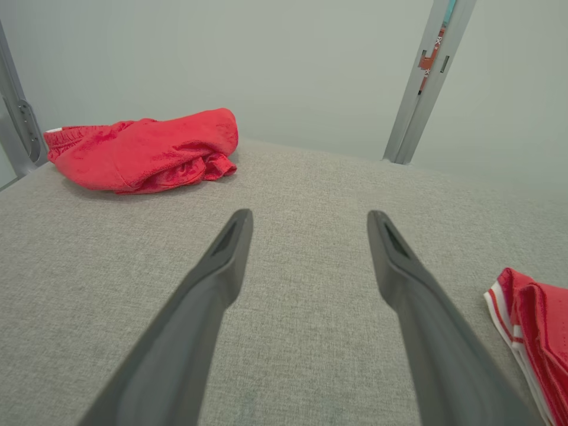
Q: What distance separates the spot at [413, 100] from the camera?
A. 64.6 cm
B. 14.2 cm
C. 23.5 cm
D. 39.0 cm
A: A
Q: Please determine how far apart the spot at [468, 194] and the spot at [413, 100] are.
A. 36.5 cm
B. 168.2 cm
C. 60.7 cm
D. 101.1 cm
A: A
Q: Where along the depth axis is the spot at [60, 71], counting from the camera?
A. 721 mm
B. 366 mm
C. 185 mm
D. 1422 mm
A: A
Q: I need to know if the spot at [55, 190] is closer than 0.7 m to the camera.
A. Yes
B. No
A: A
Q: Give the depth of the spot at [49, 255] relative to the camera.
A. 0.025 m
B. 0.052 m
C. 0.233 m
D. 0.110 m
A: C
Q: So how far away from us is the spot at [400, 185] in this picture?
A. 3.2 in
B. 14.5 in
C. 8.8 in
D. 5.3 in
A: B
